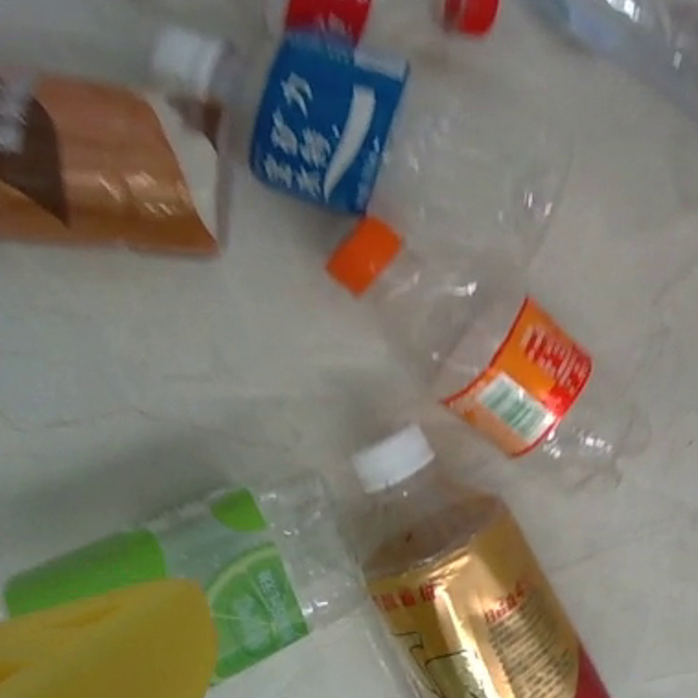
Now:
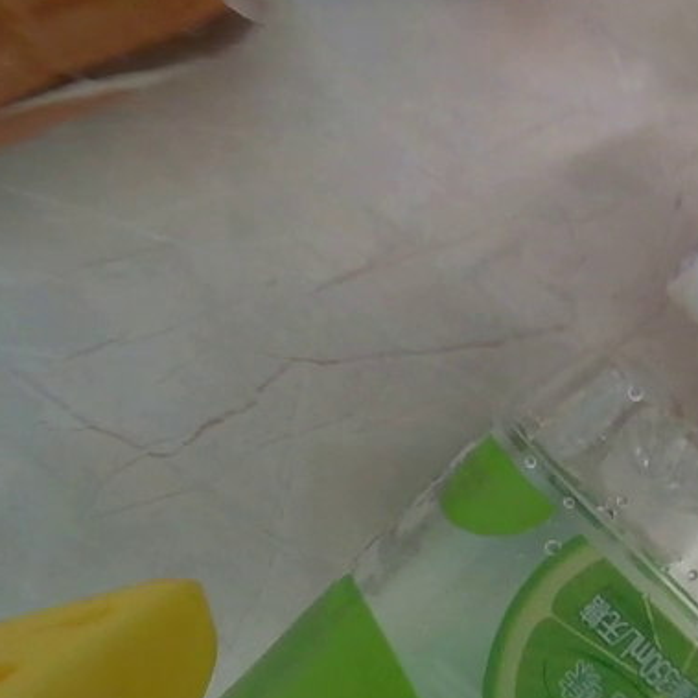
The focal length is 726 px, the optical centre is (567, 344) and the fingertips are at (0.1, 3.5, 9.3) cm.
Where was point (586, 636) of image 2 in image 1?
[255, 585]
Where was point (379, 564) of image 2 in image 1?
[167, 526]
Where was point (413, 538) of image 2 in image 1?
[193, 520]
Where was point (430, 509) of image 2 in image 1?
[204, 509]
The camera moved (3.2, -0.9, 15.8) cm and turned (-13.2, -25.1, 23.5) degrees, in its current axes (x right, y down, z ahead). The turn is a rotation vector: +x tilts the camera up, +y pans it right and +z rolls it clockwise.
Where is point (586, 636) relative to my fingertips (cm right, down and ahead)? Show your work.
Match in image 1: (255, 585)
Lens distortion: small
With the camera's turn undone = (255, 585) rotated by (13.2, 25.1, -23.5) degrees = (665, 434)
Parallax in y = 434 - 636 = -202 px
Pixels from centre = 434 - 344 = 90 px
Depth = (focal length * move down - pixels from centre * move ahead) / parallax = (726 * (-0.9) - 90 * 15.8) / (-202) = (-653.4 - 1422) / (-202) = -2075.4 / (-202) = 10.3 cm
Right of the camera = (x - centre x) * depth / focal length = (586 - 567) * 10.3 / 726 = 0.3 cm
Down from the camera = (y - centre y) * depth / focal length = (636 - 344) * 10.3 / 726 = 4.1 cm
Offset = (right, down, depth) - fingertips = (0.3, 4.1, 10.3) - (0.1, 3.5, 9.3) = (0.2, 0.6, 1.0) cm
If I closed now, would that point be between the fingertips? maybe
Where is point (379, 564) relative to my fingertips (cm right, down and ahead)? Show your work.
Match in image 1: (167, 526)
Lens distortion: small
With the camera's turn undone = (167, 526) rotated by (13.2, 25.1, -23.5) degrees = (577, 410)
Parallax in x = 577 - 379 = 198 px
Pixels from centre = 577 - 567 = 10 px
Depth = (focal length * move right - pixels from centre * move ahead) / parallax = (726 * 3.2 - 10 * 15.8) / 198 = (2323.2 - 158) / 198 = 2165.2 / 198 = 10.9 cm
Right of the camera = (x - centre x) * depth / focal length = (379 - 567) * 10.9 / 726 = -2.8 cm
Down from the camera = (y - centre y) * depth / focal length = (564 - 344) * 10.9 / 726 = 3.3 cm
Offset = (right, down, depth) - fingertips = (-2.8, 3.3, 10.9) - (0.1, 3.5, 9.3) = (-2.9, -0.2, 1.6) cm
If I closed now, would that point be between the fingertips? no
